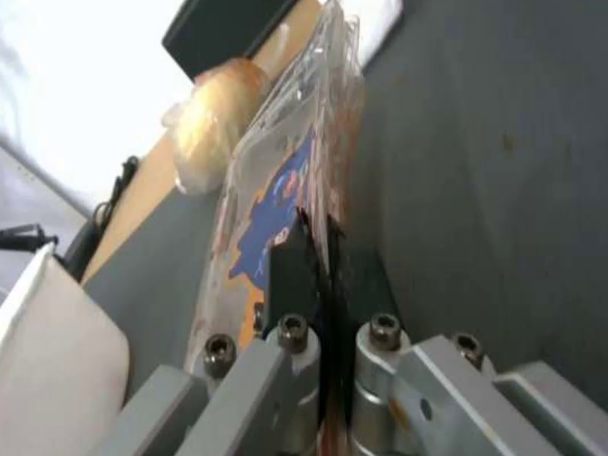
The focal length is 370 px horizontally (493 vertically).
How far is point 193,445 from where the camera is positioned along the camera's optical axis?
6.1 centimetres

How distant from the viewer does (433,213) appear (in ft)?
0.538

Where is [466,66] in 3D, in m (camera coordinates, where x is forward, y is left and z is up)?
(0.194, -0.083, 0.062)

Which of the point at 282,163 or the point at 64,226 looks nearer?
the point at 282,163

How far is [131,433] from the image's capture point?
0.213ft

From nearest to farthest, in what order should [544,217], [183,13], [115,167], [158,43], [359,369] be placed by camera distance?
[359,369]
[544,217]
[183,13]
[158,43]
[115,167]

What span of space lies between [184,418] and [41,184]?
0.956 m

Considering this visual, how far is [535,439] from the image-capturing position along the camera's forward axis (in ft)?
0.203

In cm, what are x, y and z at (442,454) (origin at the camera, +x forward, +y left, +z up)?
(7.4, -2.8, -3.4)

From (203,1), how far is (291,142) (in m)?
0.342

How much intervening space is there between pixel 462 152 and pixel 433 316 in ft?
0.206

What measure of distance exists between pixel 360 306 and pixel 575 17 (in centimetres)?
14.5

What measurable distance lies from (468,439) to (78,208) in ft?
3.317

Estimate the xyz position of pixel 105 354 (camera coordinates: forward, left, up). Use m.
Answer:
(0.279, 0.157, -0.075)

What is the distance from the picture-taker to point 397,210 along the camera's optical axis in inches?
7.04

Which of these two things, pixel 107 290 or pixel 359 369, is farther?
pixel 107 290

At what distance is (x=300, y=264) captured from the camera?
0.374ft

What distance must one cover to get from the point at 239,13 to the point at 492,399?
1.502 feet

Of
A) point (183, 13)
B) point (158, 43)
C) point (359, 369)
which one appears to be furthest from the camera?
point (158, 43)

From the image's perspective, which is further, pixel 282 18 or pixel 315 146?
pixel 282 18

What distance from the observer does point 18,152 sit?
0.791m

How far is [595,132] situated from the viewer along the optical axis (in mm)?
135

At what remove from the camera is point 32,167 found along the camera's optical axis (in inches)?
32.07
